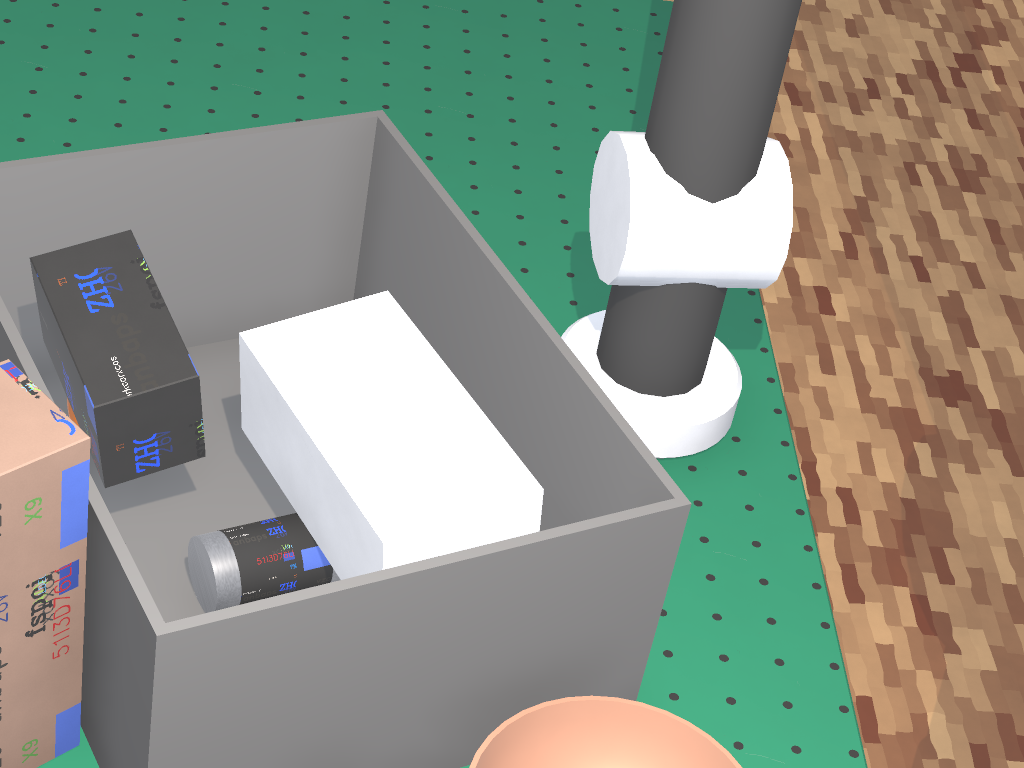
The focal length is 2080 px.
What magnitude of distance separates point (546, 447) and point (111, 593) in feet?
1.00

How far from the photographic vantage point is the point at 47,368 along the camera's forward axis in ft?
4.49

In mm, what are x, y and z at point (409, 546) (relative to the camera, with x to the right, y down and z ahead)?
(-55, 88, 1125)

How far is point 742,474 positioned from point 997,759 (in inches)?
41.84

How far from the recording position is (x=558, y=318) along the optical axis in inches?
59.44

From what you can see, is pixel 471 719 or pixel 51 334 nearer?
pixel 471 719

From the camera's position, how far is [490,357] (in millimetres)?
1281

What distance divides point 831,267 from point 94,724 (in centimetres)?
207.2

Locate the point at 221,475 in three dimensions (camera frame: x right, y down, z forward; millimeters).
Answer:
(-184, 58, 1320)

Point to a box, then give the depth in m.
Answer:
(378,439), 1.174 m

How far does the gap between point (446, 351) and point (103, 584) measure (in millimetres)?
353

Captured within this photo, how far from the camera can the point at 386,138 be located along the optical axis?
1358mm

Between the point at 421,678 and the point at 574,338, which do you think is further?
the point at 574,338

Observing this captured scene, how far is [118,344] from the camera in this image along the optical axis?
1188mm

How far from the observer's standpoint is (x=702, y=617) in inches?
50.85

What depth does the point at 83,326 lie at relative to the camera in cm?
119.4

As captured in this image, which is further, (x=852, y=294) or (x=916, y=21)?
(x=916, y=21)

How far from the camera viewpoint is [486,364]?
1288mm
